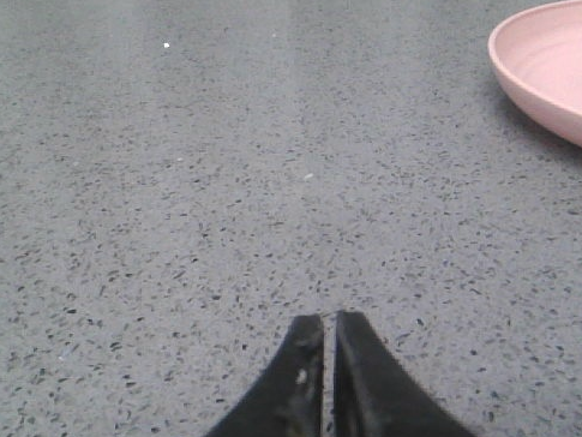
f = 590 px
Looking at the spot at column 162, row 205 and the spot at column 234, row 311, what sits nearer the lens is the spot at column 234, row 311.
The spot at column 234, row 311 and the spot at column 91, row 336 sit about 0.044 meters from each other.
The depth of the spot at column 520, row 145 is 0.271 meters.
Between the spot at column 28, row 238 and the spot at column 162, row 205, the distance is 0.051 meters.
